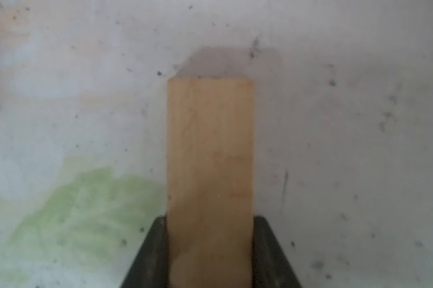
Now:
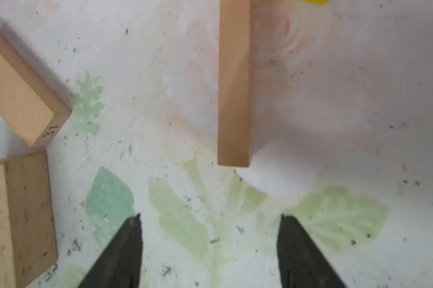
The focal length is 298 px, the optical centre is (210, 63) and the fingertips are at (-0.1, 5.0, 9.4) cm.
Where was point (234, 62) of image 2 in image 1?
out of view
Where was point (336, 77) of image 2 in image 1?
[77, 10]
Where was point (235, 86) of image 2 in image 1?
out of view
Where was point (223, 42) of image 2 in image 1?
out of view
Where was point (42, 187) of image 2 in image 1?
out of view
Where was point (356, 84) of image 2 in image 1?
[107, 17]
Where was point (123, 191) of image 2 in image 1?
out of view
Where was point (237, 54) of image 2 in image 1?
out of view
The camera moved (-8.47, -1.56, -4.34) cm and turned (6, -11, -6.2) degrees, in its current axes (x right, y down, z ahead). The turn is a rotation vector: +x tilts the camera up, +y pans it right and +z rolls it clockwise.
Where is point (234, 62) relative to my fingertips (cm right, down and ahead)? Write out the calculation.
In image 1: out of view, so can't triangulate
Depth by eye ≈ 13.5 cm
Right of the camera = (x − centre x) × depth / focal length = (234 − 210) × 13.5 / 298 = 1.1 cm
Down from the camera = (y − centre y) × depth / focal length = (62 − 63) × 13.5 / 298 = 0.0 cm
Offset = (right, down, depth) − fingertips = (1.1, 0.0, 13.5) − (-0.1, 5.0, 9.4) = (1.2, -5.0, 4.1) cm
Is that point where the fingertips would close? no
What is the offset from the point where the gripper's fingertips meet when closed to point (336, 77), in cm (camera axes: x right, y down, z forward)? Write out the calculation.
In image 1: (77, 10)
Lens distortion: small
Corrected for the turn = (77, 10) rotated by (-6, 11, 6.2) degrees = (146, 34)
Parallax in x = 146 − 336 = -190 px
Pixels from centre = 146 − 210 = -64 px
Depth = (focal length × move right − pixels from centre × move ahead) / parallax = (298 × (-8.47) − (-64) × (-4.34)) / (-190) = (-2524.06 − 277.76) / (-190) = -2801.82 / (-190) = 14.7 cm
Right of the camera = (x − centre x) × depth / focal length = (336 − 210) × 14.7 / 298 = 6.2 cm
Down from the camera = (y − centre y) × depth / focal length = (77 − 63) × 14.7 / 298 = 0.7 cm
Offset = (right, down, depth) − fingertips = (6.2, 0.7, 14.7) − (-0.1, 5.0, 9.4) = (6.3, -4.3, 5.3) cm
Is that point where the fingertips would close? no
